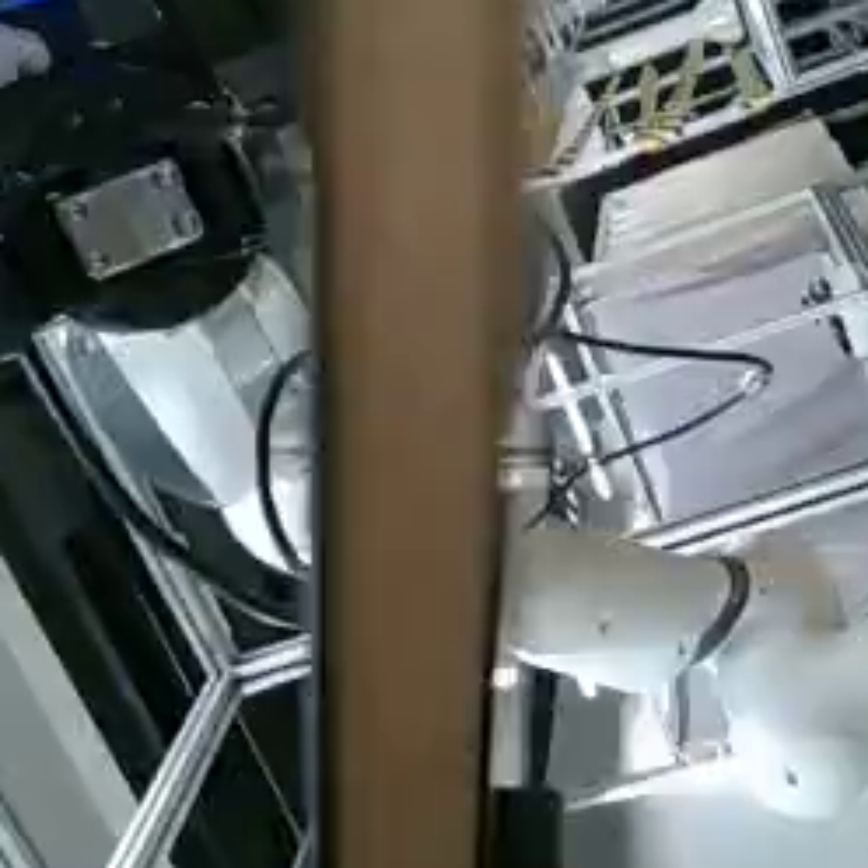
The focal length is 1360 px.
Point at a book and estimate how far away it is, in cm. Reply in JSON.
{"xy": [418, 222], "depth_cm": 8.9}
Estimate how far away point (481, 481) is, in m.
0.10
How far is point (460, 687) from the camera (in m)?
0.10
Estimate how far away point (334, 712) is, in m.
0.10
